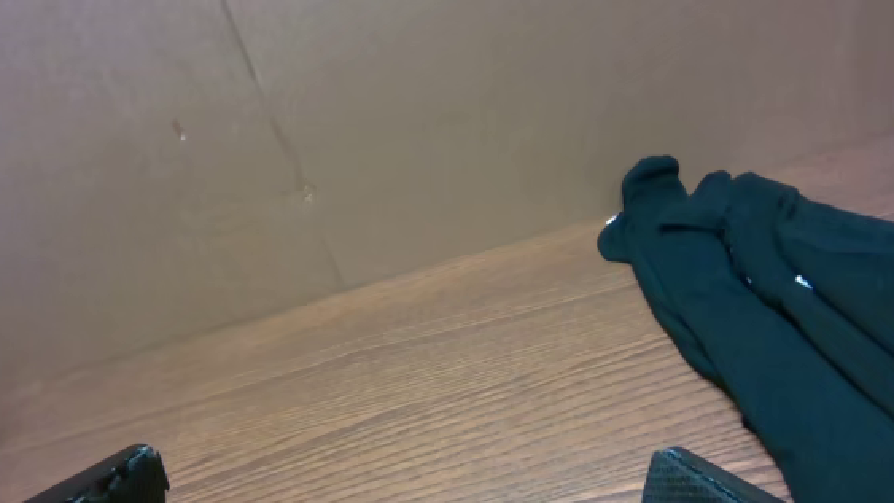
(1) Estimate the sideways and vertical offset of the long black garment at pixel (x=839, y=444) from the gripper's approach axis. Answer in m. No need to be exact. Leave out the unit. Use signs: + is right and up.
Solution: 0.21, -0.11
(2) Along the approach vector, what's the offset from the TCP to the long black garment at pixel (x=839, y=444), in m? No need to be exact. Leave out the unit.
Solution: 0.13
